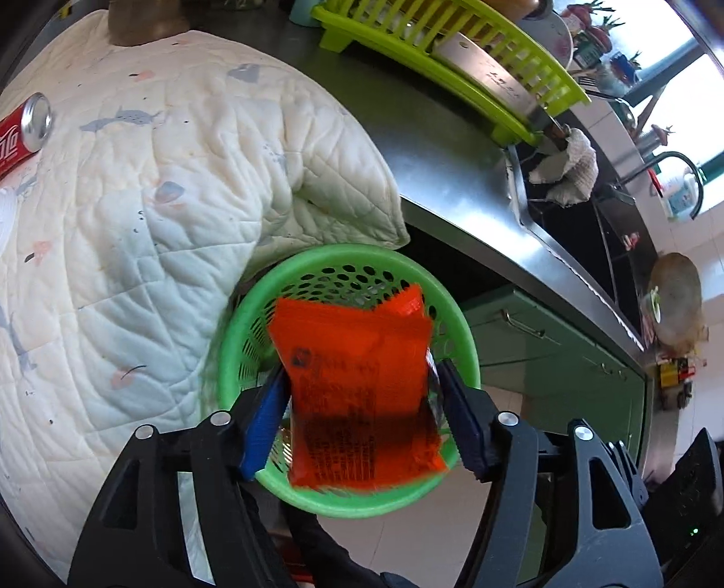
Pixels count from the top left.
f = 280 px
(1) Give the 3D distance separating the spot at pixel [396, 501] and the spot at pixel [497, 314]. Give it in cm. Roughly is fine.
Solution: 32 centimetres
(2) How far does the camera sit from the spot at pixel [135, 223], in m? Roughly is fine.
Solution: 0.13 metres
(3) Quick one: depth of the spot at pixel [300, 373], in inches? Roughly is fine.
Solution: 4 inches
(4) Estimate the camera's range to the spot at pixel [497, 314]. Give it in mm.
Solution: 411 millimetres
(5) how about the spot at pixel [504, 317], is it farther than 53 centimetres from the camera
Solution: no
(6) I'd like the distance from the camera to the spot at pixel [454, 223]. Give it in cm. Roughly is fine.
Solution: 26 centimetres
